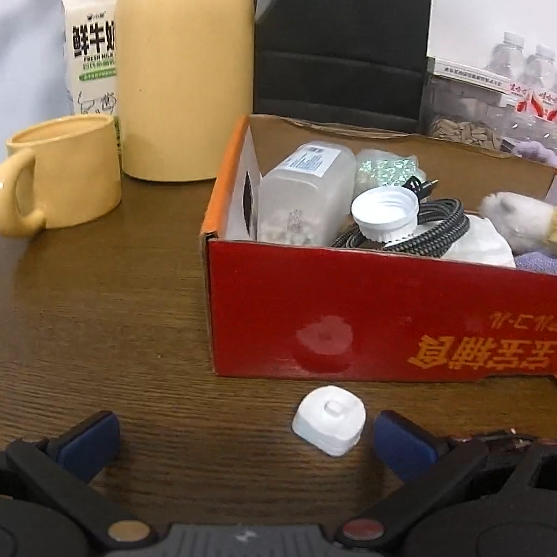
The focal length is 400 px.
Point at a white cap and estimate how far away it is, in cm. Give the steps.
Pixel: (331, 416)
Endpoints: (302, 400), (360, 436)
Size in the image = sqrt((360 - 302)**2 + (436 - 400)**2) = 68 px
Real size ~ 2.7 cm
Depth = focal length * real size / size in the image = 400 * 2.7 / 68 = 15.9 cm
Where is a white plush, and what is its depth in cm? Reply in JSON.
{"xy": [519, 217], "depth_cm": 25.9}
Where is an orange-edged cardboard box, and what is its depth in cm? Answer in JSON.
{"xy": [290, 312], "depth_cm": 15.1}
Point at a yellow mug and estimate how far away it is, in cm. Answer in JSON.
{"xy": [60, 176], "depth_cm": 27.1}
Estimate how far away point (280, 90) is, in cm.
43.3
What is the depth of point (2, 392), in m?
0.17
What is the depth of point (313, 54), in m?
0.40
